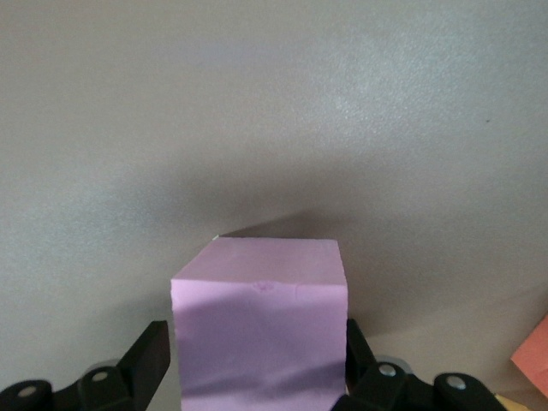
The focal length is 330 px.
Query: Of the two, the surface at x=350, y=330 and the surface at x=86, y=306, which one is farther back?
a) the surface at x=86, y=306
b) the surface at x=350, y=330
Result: a)
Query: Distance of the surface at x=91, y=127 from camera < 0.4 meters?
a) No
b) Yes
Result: b)
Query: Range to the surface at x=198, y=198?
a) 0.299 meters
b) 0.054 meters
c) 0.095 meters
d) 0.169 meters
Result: d)
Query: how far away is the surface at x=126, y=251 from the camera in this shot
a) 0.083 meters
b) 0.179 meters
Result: b)
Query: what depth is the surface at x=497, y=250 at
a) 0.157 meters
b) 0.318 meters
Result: a)
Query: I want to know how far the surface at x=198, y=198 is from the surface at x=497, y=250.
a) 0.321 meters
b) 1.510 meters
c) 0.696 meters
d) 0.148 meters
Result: d)
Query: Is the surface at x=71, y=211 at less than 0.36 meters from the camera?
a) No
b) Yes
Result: b)
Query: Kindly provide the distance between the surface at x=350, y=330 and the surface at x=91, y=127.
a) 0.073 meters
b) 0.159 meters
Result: b)
